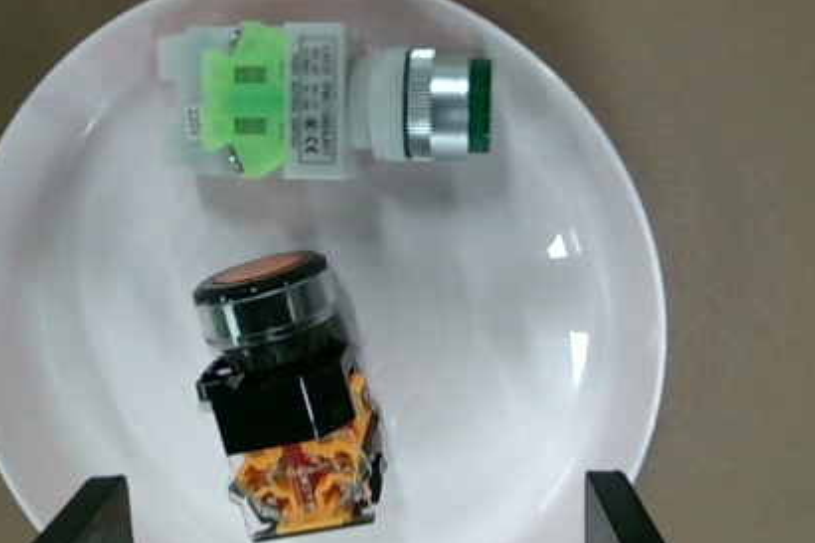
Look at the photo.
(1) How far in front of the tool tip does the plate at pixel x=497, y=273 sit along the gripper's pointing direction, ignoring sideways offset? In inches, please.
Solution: Estimated 1.8 in.
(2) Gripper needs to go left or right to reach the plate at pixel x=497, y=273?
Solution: Hmm, right.
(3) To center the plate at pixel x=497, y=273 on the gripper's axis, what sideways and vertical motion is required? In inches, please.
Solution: Move 1.4 in to the right and 1.4 in up.
